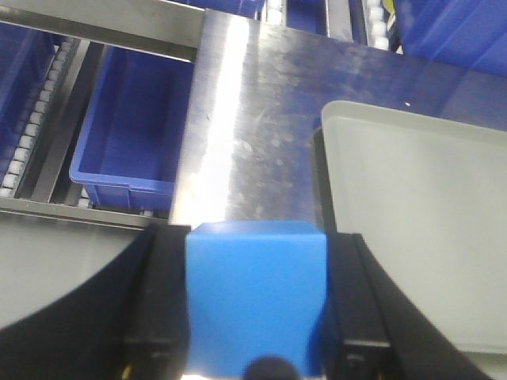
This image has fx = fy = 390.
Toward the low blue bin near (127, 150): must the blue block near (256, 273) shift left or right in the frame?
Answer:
Left.
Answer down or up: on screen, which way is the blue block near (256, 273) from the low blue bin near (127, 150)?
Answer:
Down.
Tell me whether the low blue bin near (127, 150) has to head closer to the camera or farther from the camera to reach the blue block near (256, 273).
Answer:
Closer.
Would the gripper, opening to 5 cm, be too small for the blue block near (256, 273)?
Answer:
Nope.
